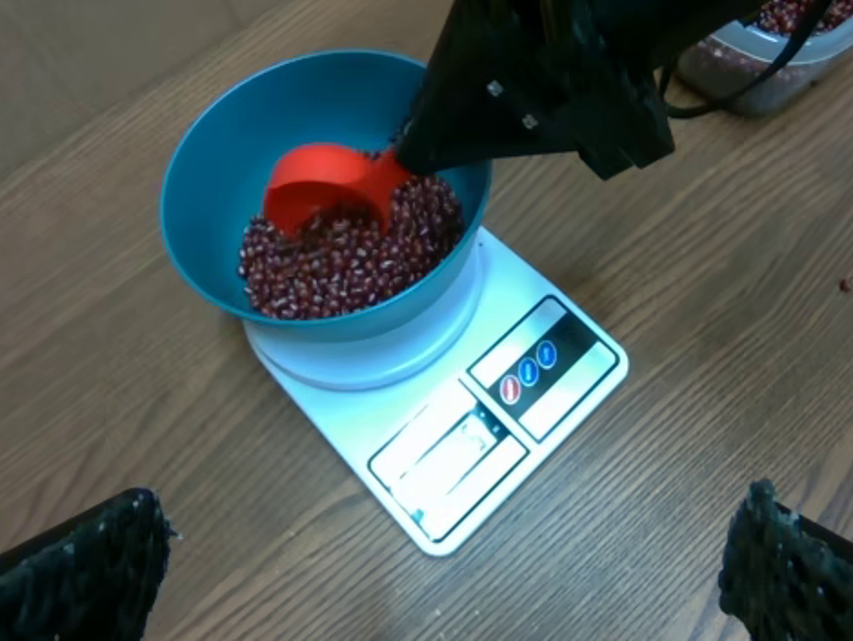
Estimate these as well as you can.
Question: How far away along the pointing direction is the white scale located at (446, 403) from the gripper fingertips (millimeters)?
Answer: Close to 195 millimeters.

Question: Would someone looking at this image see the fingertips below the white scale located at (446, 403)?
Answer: Yes.

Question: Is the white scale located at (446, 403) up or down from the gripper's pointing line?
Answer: In the end effector's frame, pointing straight at the white scale located at (446, 403) requires the gripper to move down.

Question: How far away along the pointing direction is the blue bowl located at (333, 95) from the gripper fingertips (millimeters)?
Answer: Close to 295 millimeters.

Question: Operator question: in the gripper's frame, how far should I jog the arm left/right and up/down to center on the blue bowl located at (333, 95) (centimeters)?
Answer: To line the gripper up with the blue bowl located at (333, 95) in its own frame, it should move 7.1 centimeters left and 3.5 centimeters up.

